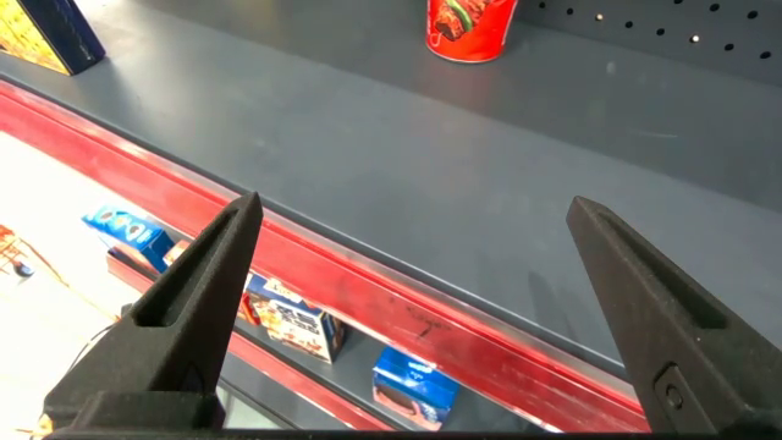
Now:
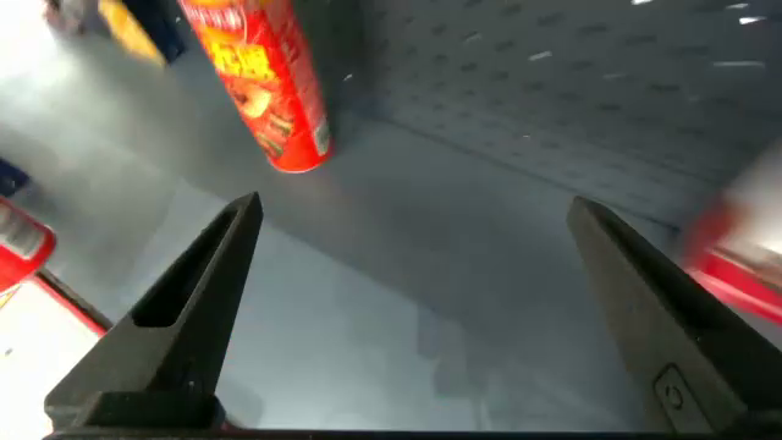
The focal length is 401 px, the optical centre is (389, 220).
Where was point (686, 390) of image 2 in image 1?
on the gripper
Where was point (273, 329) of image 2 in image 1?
[450, 187]
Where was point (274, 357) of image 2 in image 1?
[463, 215]
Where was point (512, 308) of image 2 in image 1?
[726, 162]
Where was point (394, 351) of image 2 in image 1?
[611, 205]
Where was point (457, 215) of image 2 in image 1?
[624, 83]
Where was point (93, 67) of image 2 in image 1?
out of view
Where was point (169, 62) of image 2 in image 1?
out of view
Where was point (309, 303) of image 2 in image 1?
[486, 162]
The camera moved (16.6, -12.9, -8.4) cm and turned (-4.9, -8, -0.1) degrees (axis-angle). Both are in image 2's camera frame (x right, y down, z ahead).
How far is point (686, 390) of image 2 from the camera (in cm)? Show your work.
Match in image 1: it moves with the camera, so can't triangulate
Estimated depth ≈ 7.6 cm
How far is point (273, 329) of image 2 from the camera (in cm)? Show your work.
Match in image 1: (450, 187)
Lens distortion: small
Corrected for the turn = (450, 187) rotated by (4.9, 8, 0.1) degrees = (510, 151)
Shift in x = 510 − 273 = 237 px
Pixels from centre = 510 − 389 = 121 px
Depth = (focal length × move right − pixels from centre × move ahead) ÷ shift = (401 × 16.6 − 121 × (-8.4)) ÷ 237 = (6656.6 − (-1016.4)) ÷ 237 = 7673 ÷ 237 = 32.4 cm
